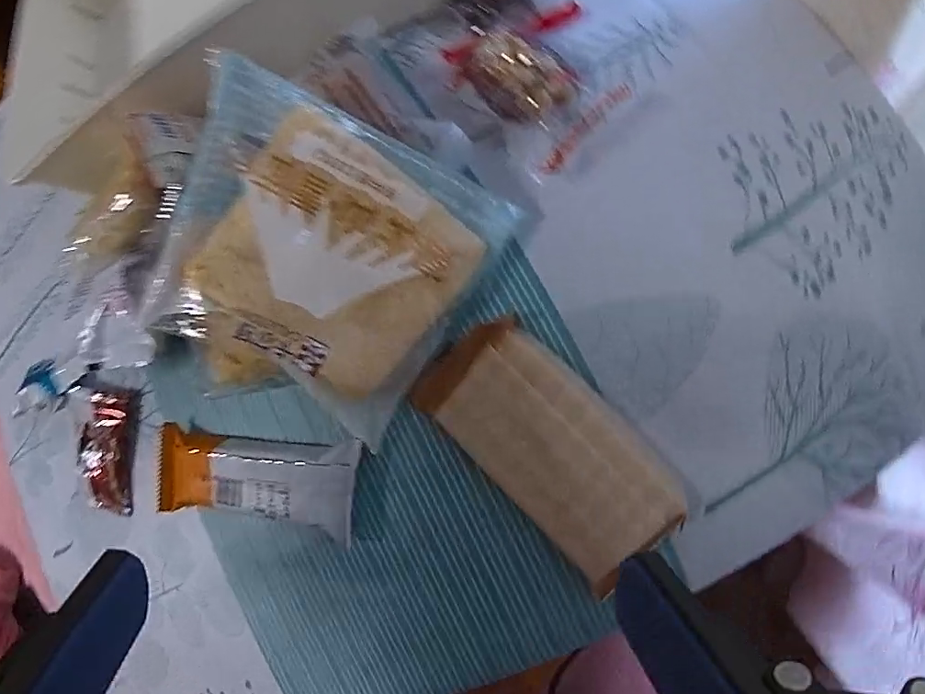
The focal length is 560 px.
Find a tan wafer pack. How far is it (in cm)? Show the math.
Position in the image: (556, 449)
Edges: (505, 493), (602, 399)
Apparent span = √((602 - 505)² + (493 - 399)²) = 135 px
Actual span ≈ 5.7 cm
Depth = focal length · actual span / apparent span = 560 · 5.7 / 135 = 23.6 cm
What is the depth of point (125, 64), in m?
0.36
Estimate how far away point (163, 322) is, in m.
0.24
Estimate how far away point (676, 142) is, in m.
0.22
